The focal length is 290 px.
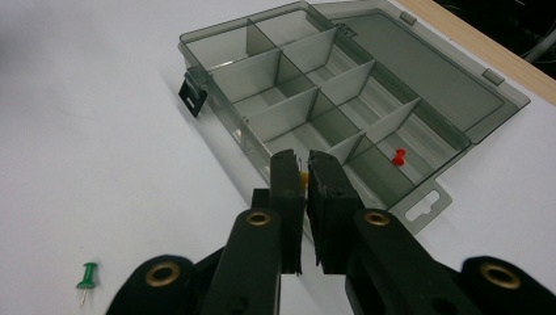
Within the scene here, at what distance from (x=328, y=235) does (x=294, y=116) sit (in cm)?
15.5

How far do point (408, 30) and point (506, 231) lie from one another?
0.767 feet

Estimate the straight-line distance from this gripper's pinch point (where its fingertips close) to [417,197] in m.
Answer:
0.098

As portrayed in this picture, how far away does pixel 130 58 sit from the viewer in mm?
261

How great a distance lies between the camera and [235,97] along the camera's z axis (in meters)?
0.239

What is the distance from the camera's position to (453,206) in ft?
0.710

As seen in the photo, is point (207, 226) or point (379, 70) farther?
point (379, 70)

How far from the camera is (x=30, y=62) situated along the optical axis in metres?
0.244

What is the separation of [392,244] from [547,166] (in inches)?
11.15

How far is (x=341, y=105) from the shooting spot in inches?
10.13

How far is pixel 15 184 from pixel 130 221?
0.082 meters

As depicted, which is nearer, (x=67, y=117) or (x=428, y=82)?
(x=67, y=117)

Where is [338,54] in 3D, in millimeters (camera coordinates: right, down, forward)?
(59, -98, 268)

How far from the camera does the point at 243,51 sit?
0.884 ft

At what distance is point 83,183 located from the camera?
0.632 ft

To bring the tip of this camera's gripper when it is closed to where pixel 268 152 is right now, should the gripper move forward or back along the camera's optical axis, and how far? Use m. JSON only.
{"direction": "forward", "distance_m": 0.059}

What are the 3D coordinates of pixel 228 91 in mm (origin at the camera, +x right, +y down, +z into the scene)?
(-38, -54, 228)

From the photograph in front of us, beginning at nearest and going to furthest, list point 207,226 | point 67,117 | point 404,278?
point 404,278, point 207,226, point 67,117

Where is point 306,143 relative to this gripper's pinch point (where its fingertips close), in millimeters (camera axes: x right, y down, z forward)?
(15, -20, 118)

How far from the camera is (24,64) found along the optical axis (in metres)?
0.241

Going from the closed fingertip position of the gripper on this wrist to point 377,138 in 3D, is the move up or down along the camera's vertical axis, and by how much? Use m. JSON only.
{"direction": "up", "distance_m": 0.024}

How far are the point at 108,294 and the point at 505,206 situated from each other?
0.285 metres

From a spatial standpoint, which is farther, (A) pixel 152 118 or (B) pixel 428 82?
(B) pixel 428 82

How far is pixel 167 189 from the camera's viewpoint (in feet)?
0.647

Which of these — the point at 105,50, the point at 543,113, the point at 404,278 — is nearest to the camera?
the point at 404,278

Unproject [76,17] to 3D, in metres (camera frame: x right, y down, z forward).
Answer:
(-0.199, -0.140, 0.281)

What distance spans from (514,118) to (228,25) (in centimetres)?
28.4
